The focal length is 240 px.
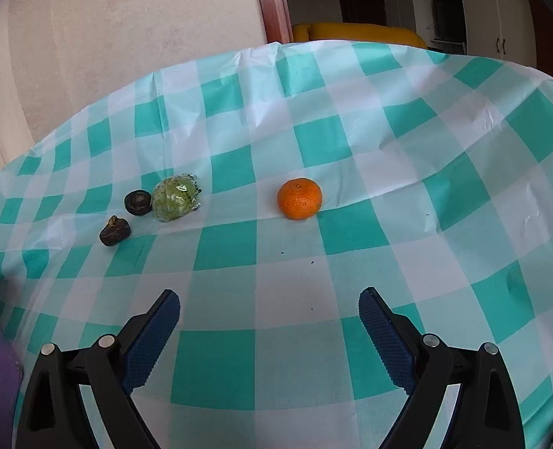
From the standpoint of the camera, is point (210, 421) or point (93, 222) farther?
point (93, 222)

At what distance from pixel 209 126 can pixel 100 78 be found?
2.307 ft

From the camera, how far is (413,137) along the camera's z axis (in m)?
0.211

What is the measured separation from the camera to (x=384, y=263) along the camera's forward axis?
0.572 ft

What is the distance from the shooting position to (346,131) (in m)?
0.255

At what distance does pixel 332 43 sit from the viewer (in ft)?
0.828

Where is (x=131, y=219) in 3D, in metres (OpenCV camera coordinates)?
(-0.195, -0.007, 0.276)

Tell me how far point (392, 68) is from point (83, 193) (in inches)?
19.95

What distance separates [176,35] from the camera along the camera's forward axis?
487 millimetres

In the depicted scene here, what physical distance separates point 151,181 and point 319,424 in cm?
34.0

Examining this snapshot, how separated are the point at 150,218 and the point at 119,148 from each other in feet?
0.473

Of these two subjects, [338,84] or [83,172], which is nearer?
[338,84]

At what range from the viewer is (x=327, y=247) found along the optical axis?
0.196 metres

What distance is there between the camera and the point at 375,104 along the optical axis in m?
0.247

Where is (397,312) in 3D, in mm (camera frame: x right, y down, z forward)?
(84, 61, 141)

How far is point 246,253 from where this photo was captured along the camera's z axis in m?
0.204

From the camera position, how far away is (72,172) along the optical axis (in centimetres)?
30.1

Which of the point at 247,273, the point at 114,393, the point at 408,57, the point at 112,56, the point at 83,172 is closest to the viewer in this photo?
the point at 114,393

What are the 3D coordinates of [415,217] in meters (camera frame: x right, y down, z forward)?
(0.130, -0.007, 0.194)

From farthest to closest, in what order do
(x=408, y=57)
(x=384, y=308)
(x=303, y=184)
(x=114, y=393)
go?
(x=408, y=57) → (x=303, y=184) → (x=384, y=308) → (x=114, y=393)

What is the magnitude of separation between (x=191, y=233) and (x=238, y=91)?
0.667 feet

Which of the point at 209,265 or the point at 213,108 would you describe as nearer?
the point at 209,265

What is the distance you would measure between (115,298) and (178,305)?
5.35 inches
